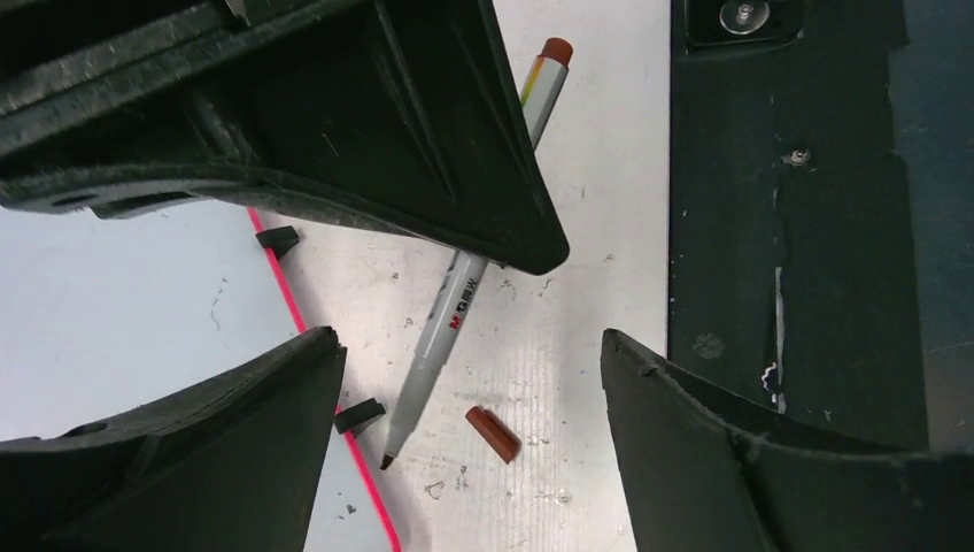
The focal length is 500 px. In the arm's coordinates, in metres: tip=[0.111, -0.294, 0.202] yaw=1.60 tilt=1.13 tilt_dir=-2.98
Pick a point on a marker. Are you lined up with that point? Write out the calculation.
Marker: at (460, 305)
Going straight down, the gripper lands at: (558, 370)
Error right in the picture ≈ 0.000 m
Error up in the picture ≈ 0.009 m
Picture right, in the arm's axes = (cos(yaw), sin(yaw)) = (cos(1.60), sin(1.60)) = (-0.029, 1.000)
Picture up, in the arm's axes = (-sin(yaw), cos(yaw)) = (-1.000, -0.029)
Move = error right * picture right + error up * picture up = 0.000 * (-0.029, 1.000) + 0.009 * (-1.000, -0.029) = (-0.009, 0.000) m
New position = tip + move = (0.111, -0.294) + (-0.009, 0.000) = (0.102, -0.294) m
Length of the move = sqrt((-0.009)^2 + 0.000^2) = 0.009 m
Lined up (within 0.02 m)? 0.009 < 0.02, so yes
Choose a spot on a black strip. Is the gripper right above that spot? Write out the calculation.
Black strip: at (793, 230)
Going straight down, the gripper lands at: (558, 370)
Error right in the picture ≈ 0.147 m
Error up in the picture ≈ 0.082 m
Picture right, in the arm's axes = (cos(yaw), sin(yaw)) = (cos(1.60), sin(1.60)) = (-0.029, 1.000)
Picture up, in the arm's axes = (-sin(yaw), cos(yaw)) = (-1.000, -0.029)
Move = error right * picture right + error up * picture up = 0.147 * (-0.029, 1.000) + 0.082 * (-1.000, -0.029) = (-0.086, 0.145) m
New position = tip + move = (0.111, -0.294) + (-0.086, 0.145) = (0.025, -0.149) m
Length of the move = sqrt((-0.086)^2 + 0.145^2) = 0.169 m
Lined up (within 0.02 m)? 0.169 >= 0.02, so no
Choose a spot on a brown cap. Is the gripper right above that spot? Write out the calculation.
Brown cap: at (492, 434)
Going straight down, the gripper lands at: (558, 370)
Error right in the picture ≈ -0.043 m
Error up in the picture ≈ -0.042 m
Picture right, in the arm's axes = (cos(yaw), sin(yaw)) = (cos(1.60), sin(1.60)) = (-0.029, 1.000)
Picture up, in the arm's axes = (-sin(yaw), cos(yaw)) = (-1.000, -0.029)
Move = error right * picture right + error up * picture up = -0.043 * (-0.029, 1.000) + (-0.042) * (-1.000, -0.029) = (0.043, -0.042) m
New position = tip + move = (0.111, -0.294) + (0.043, -0.042) = (0.154, -0.336) m
Length of the move = sqrt(0.043^2 + (-0.042)^2) = 0.060 m
Lined up (within 0.02 m)? 0.060 >= 0.02, so no
